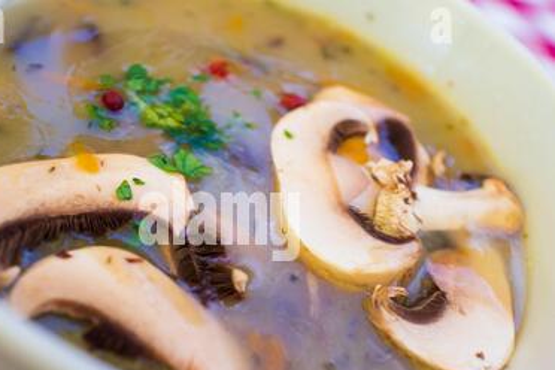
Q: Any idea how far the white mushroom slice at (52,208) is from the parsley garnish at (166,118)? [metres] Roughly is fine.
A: 0.04
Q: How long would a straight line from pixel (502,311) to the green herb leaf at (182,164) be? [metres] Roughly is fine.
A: 0.06
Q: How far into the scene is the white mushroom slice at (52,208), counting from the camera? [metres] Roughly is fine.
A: 0.20
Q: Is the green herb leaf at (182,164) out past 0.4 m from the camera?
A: nope
